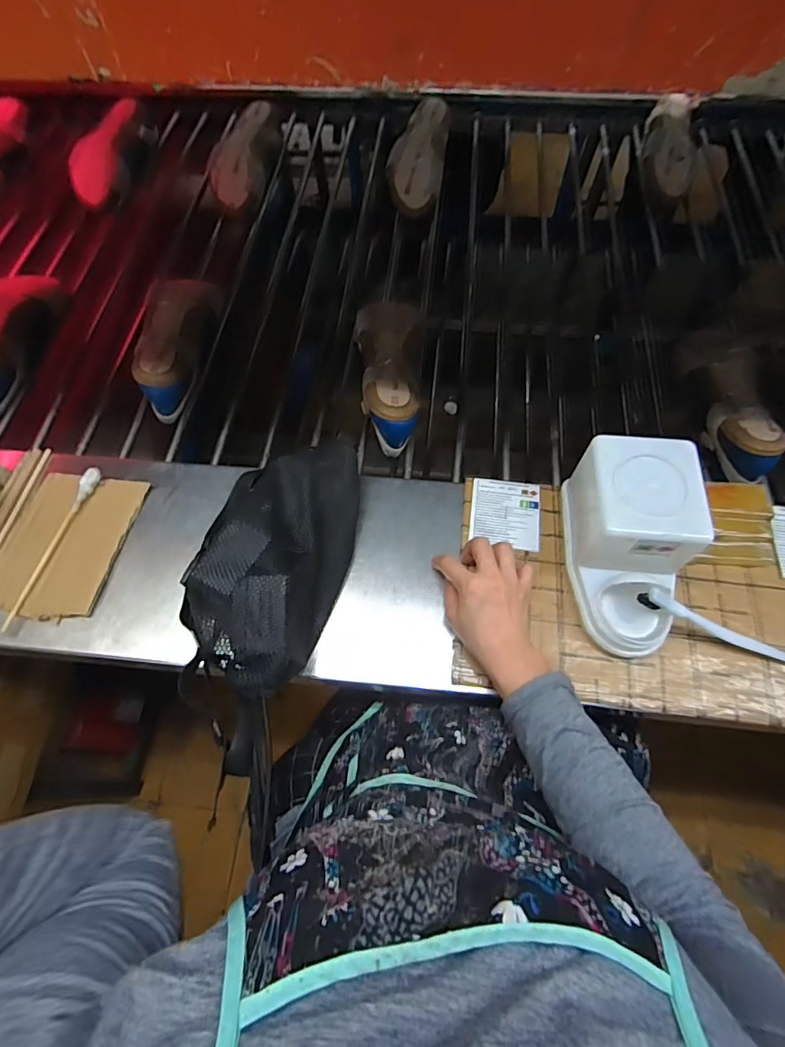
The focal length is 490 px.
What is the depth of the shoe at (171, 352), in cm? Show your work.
Edge pixels: (209, 282), (157, 419)
True size across the line of sight: about 21.7 cm
Size in pixels = sqrt((209 - 157)^2 + (419 - 282)^2) = 147 px
Distance = focal length * true size / size in pixels = 490 * 21.7 / 147 = 72.3 cm
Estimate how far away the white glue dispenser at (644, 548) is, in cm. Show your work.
Edge pixels: (637, 436), (637, 658)
True size across the line of sight: about 21.3 cm
Size in pixels = 658 - 436 = 222 px
Distance = focal length * true size / size in pixels = 490 * 21.3 / 222 = 47.0 cm
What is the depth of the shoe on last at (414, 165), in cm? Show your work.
Edge pixels: (424, 98), (408, 217)
True size across the line of sight: about 22.4 cm
Size in pixels = sqrt((424 - 408)^2 + (217 - 98)^2) = 120 px
Distance = focal length * true size / size in pixels = 490 * 22.4 / 120 = 91.5 cm
